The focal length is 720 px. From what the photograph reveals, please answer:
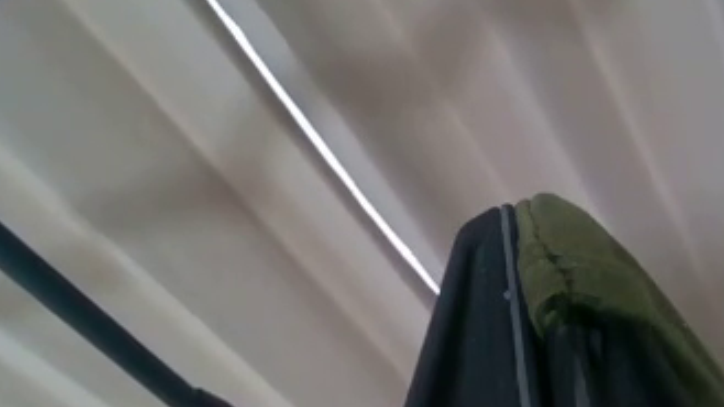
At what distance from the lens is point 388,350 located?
89.6cm

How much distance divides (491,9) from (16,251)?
0.41 metres

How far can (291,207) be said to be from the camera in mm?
749

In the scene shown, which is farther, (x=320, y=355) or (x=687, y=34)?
(x=320, y=355)

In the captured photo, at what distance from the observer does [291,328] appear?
32.95 inches

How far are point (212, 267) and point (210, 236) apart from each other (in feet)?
0.11

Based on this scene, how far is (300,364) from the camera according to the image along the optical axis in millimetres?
857

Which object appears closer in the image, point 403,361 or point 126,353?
point 126,353

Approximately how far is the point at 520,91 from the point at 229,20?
25.7cm

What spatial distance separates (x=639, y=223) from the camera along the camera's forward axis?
2.559 feet

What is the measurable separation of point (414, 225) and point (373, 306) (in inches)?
5.71

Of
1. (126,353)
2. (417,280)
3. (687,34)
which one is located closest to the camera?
(126,353)

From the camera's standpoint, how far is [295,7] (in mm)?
622

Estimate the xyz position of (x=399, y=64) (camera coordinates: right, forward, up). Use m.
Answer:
(0.036, 0.674, 0.126)

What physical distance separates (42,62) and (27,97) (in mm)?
33

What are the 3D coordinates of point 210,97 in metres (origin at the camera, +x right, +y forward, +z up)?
(-0.130, 0.672, 0.092)

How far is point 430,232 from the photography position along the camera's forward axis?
0.74 meters

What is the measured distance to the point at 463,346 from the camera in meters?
0.09

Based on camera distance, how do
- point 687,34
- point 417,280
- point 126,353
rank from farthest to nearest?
point 417,280
point 687,34
point 126,353

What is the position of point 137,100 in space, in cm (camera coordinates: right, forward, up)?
(-19.8, 69.7, 9.2)

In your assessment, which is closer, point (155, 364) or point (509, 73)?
point (155, 364)

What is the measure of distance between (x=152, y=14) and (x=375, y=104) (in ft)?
0.64

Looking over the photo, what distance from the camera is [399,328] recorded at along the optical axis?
2.782 ft
